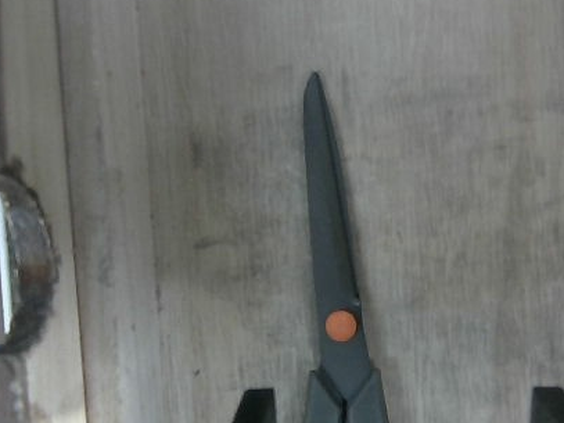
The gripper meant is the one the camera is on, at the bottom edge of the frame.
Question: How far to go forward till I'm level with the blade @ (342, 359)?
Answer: 4.7 centimetres along the approach axis.

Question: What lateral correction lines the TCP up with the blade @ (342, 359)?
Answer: That's 1.8 centimetres left.

